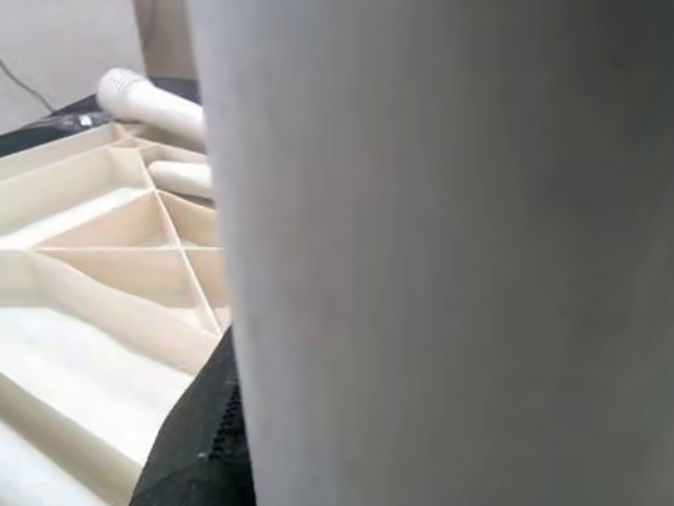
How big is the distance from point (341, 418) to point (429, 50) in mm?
35

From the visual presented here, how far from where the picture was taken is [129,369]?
0.270 m

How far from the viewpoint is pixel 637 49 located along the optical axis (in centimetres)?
3.8

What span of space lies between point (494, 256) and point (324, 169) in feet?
0.050

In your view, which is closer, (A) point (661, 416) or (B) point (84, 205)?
(A) point (661, 416)

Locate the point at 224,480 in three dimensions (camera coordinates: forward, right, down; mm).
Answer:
(63, -12, 24)

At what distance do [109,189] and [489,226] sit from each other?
0.442 metres

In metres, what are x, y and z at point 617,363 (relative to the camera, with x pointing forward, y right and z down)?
(0.051, 0.025, 0.010)

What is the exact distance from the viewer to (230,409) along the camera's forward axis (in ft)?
0.220

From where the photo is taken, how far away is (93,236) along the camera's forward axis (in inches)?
14.05

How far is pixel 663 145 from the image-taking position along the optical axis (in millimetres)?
41

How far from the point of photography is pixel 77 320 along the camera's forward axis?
304 mm

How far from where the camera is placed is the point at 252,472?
6.3 centimetres

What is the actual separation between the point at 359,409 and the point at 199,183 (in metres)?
0.353

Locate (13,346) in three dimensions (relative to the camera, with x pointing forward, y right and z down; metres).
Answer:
(0.286, -0.155, 0.045)

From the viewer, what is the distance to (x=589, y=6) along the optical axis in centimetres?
3.7

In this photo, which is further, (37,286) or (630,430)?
(37,286)

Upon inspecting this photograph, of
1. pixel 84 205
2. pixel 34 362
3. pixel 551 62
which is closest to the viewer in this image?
pixel 551 62

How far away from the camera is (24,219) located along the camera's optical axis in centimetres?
40.0

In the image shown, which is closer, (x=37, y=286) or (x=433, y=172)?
(x=433, y=172)

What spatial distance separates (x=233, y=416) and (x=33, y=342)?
26.1cm

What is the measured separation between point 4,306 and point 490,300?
32.7cm

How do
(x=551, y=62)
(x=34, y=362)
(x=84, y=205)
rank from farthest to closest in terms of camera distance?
(x=84, y=205)
(x=34, y=362)
(x=551, y=62)
